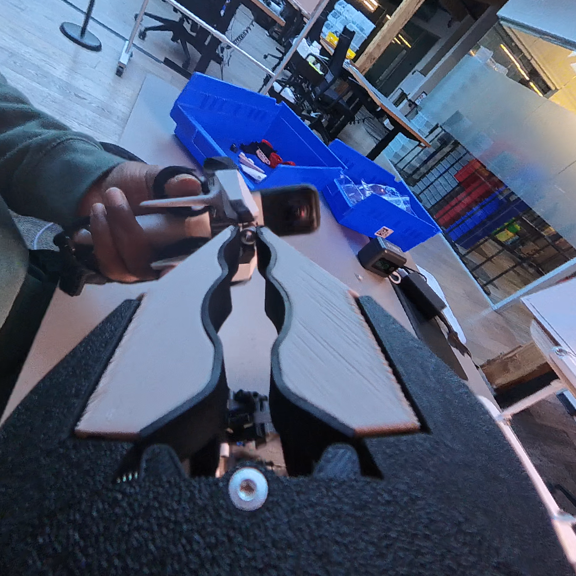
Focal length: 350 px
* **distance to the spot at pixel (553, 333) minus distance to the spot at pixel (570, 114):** -365.3 cm
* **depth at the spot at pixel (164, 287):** 9.6 cm
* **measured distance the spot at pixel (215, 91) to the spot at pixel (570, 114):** 516.0 cm
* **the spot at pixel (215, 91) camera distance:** 56.3 cm
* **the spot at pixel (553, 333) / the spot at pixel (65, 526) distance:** 63.6 cm
